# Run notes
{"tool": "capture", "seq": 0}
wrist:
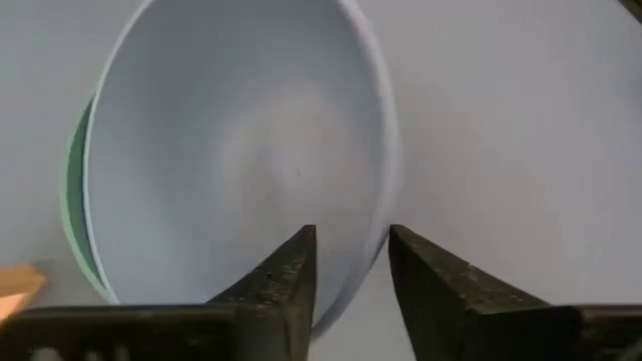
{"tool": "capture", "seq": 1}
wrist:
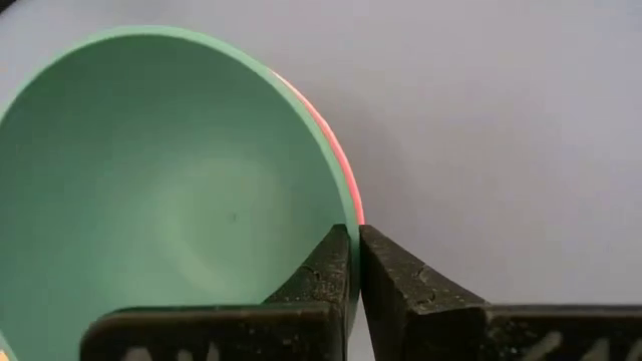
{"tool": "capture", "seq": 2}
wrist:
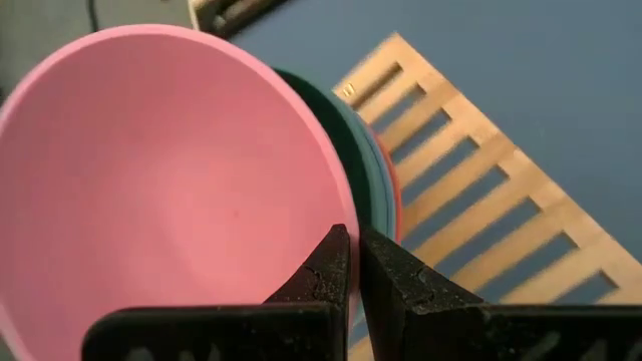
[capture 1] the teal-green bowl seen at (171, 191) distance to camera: 157 mm
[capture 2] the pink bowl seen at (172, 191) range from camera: 155 mm
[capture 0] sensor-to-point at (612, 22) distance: 256 mm
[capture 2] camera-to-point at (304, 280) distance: 68 mm
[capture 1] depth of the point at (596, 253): 169 mm
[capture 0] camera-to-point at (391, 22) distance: 262 mm
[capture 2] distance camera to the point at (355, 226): 98 mm
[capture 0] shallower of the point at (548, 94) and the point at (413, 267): the point at (413, 267)
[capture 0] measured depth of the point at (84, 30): 269 mm
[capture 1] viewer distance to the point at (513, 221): 180 mm
